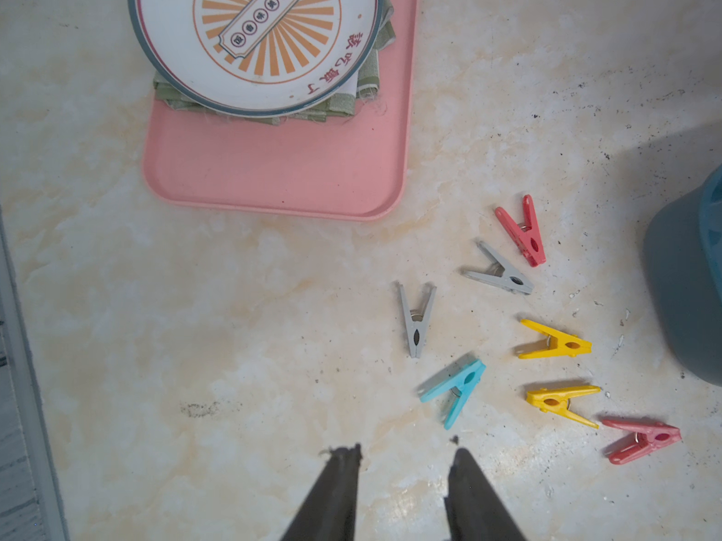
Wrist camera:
Query: For alignment with the green cloth seen at (x=337, y=105), would you move the gripper left or right?
Result: left
Query: What is the forward (approach-axis) distance from the jaw tips to the green cloth seen at (x=337, y=105) in inches? Number only.
Result: 9.1
